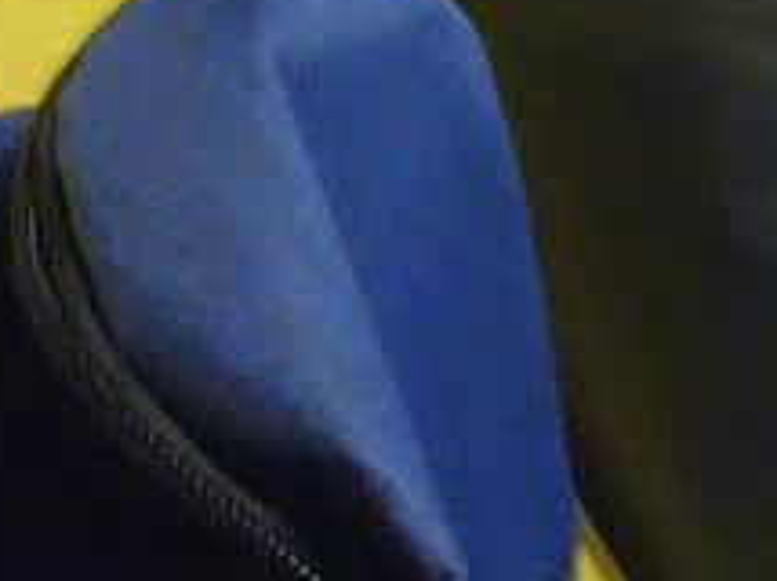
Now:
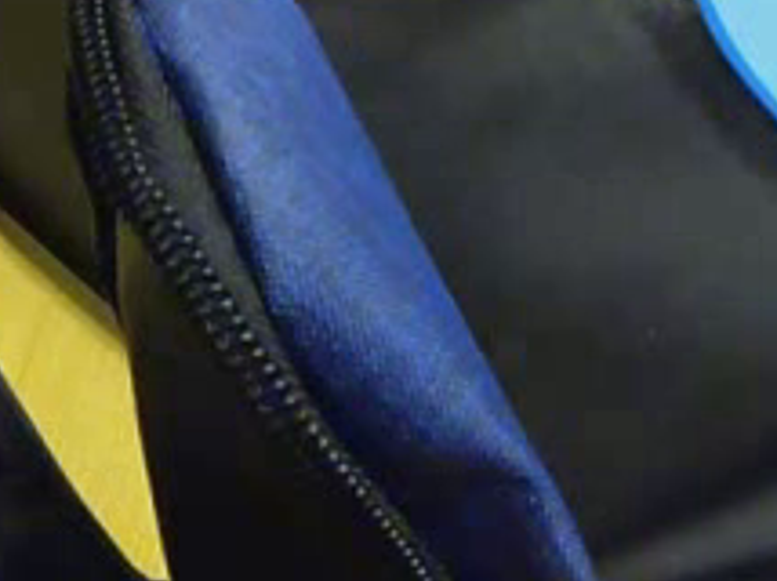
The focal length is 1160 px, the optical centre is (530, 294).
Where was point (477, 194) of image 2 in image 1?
out of view
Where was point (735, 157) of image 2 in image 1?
out of view
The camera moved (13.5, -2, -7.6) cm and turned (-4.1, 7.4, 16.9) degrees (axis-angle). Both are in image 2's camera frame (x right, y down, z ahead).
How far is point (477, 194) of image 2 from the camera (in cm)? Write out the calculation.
Same point in image 1: out of view, so can't triangulate
Depth ≈ 57.3 cm
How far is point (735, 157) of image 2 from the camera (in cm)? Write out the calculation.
Same point in image 1: out of view, so can't triangulate
Depth ≈ 57.3 cm
